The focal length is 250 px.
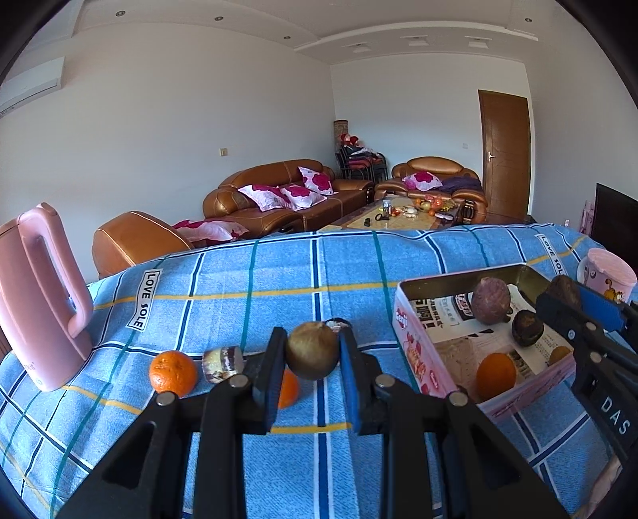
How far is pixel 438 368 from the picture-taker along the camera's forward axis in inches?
5.41

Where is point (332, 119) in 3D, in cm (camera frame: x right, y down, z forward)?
(37.7, -278.8, 380.4)

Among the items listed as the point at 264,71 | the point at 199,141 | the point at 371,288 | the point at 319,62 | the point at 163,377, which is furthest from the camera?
the point at 319,62

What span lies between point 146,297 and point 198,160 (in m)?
2.369

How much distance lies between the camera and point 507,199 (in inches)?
116.06

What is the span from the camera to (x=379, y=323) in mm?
248

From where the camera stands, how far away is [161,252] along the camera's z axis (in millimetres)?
859

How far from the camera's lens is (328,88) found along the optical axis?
11.605ft

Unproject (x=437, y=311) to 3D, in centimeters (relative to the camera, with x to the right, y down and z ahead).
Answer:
(13.8, 4.2, 24.2)

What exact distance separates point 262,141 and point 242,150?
36.6cm

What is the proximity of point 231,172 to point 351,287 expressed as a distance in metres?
2.668

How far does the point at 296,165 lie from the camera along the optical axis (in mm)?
2949

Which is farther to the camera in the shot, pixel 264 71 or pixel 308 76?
pixel 308 76

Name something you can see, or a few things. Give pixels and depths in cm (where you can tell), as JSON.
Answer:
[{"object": "blue checked cloth", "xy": [239, 280], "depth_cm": 29.0}, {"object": "purplish fruit", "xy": [491, 300], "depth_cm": 19.2}, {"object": "dark fruit", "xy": [527, 328]}, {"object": "pink kettle", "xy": [44, 300]}, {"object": "orange", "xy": [495, 376], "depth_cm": 13.1}, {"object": "small jar", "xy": [222, 364], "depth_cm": 18.2}]

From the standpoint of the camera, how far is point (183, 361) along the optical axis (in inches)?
7.11

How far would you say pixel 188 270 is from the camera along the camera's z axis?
30.1cm

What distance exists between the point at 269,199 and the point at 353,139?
241.2 cm
